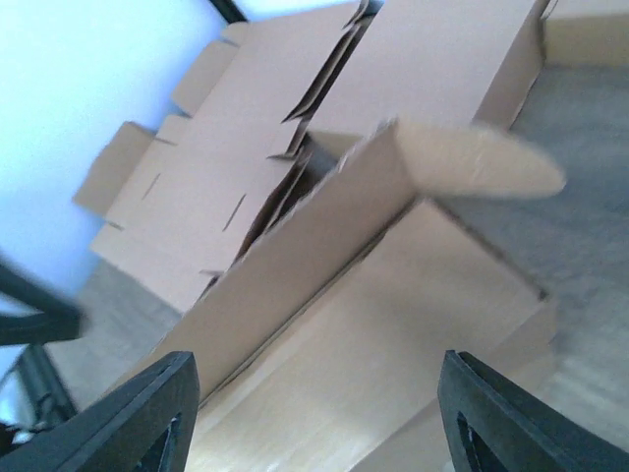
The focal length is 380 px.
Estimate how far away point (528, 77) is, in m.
0.365
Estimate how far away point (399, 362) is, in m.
0.156
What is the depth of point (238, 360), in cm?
17.4
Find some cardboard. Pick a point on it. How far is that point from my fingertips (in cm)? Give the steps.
Where the fingertips would meet: at (319, 374), depth ≈ 9.5 cm
Cardboard: at (453, 69), depth ≈ 35.7 cm
Forward = object depth - fingertip depth = 35.7 - 9.5 = 26.2 cm
Right of the fingertips ≈ 13.0 cm
Down from the fingertips ≈ -19.1 cm
Distance = sqrt(forward^2 + right^2 + down^2) = sqrt(26.2^2 + 13.0^2 + (-19.1)^2) = 34.9 cm
